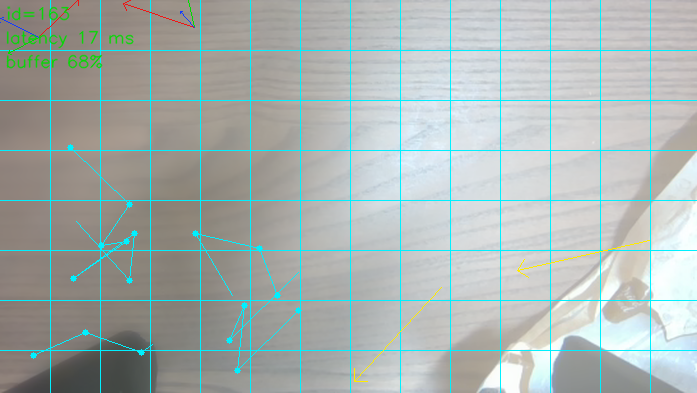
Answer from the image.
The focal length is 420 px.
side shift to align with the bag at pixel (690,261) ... 16.6 cm to the right
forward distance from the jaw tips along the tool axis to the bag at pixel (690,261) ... 9.6 cm
